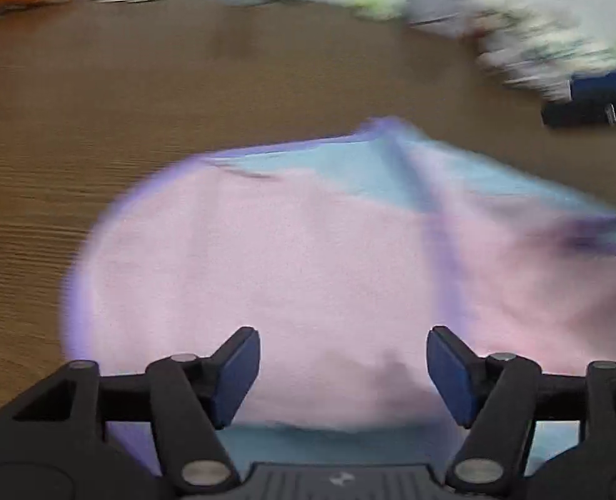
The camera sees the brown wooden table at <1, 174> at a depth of 0.267 m.
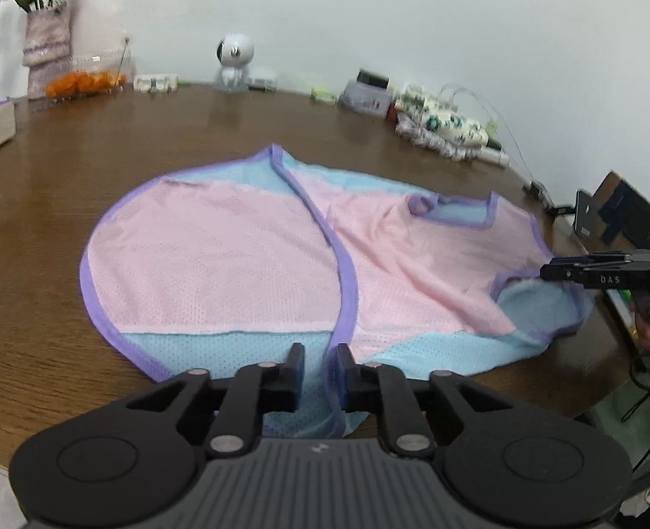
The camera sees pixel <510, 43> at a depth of 0.641 m.
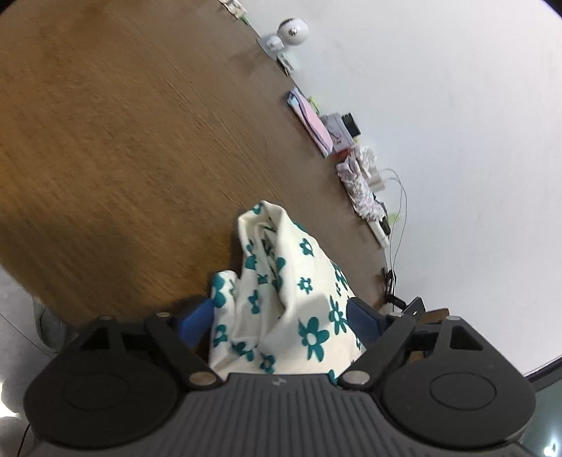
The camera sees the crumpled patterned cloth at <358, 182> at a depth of 0.619 m.
